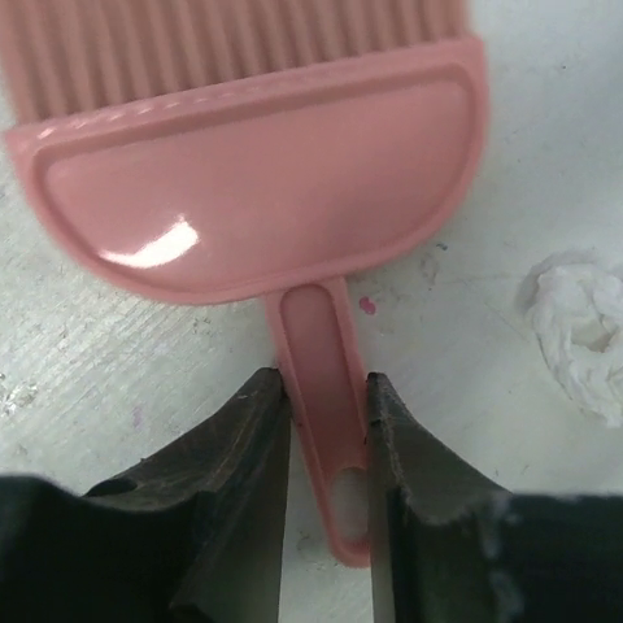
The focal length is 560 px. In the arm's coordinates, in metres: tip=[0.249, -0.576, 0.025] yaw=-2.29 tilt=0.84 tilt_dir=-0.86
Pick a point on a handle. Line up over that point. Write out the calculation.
Handle: pixel (323, 396)
Going straight down, the gripper lands at: (325, 381)
Error right in the picture ~ 0.000 m
Error up in the picture ~ -0.004 m
Picture right, in the arm's axes = (cos(yaw), sin(yaw)) = (cos(-2.29), sin(-2.29)) = (-0.659, -0.752)
Picture up, in the arm's axes = (-sin(yaw), cos(yaw)) = (0.752, -0.659)
Move = error right * picture right + error up * picture up = 0.000 * (-0.659, -0.752) + (-0.004) * (0.752, -0.659) = (-0.003, 0.003) m
Target = tip + move = (0.249, -0.576) + (-0.003, 0.003) = (0.246, -0.573) m
Distance to move = sqrt((-0.003)**2 + 0.003**2) = 0.004 m
Lined up before moving (within 0.02 m)? 0.004 < 0.02, so yes
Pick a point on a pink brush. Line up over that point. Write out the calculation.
Pink brush: pixel (252, 168)
Going straight down, the gripper lands at: (325, 381)
Error right in the picture ~ -0.019 m
Error up in the picture ~ 0.055 m
Picture right, in the arm's axes = (cos(yaw), sin(yaw)) = (cos(-2.29), sin(-2.29)) = (-0.659, -0.752)
Picture up, in the arm's axes = (-sin(yaw), cos(yaw)) = (0.752, -0.659)
Move = error right * picture right + error up * picture up = -0.019 * (-0.659, -0.752) + 0.055 * (0.752, -0.659) = (0.054, -0.022) m
Target = tip + move = (0.249, -0.576) + (0.054, -0.022) = (0.303, -0.598) m
Distance to move = sqrt(0.054**2 + (-0.022)**2) = 0.058 m
Lined up before moving (within 0.02 m)? 0.058 >= 0.02, so no
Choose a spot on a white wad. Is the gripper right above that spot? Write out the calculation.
White wad: pixel (609, 334)
Going straight down, the gripper lands at: (325, 381)
Error right in the picture ~ 0.083 m
Error up in the picture ~ 0.013 m
Picture right, in the arm's axes = (cos(yaw), sin(yaw)) = (cos(-2.29), sin(-2.29)) = (-0.659, -0.752)
Picture up, in the arm's axes = (-sin(yaw), cos(yaw)) = (0.752, -0.659)
Move = error right * picture right + error up * picture up = 0.083 * (-0.659, -0.752) + 0.013 * (0.752, -0.659) = (-0.045, -0.071) m
Target = tip + move = (0.249, -0.576) + (-0.045, -0.071) = (0.204, -0.647) m
Distance to move = sqrt((-0.045)**2 + (-0.071)**2) = 0.084 m
Lined up (within 0.02 m)? 0.084 >= 0.02, so no
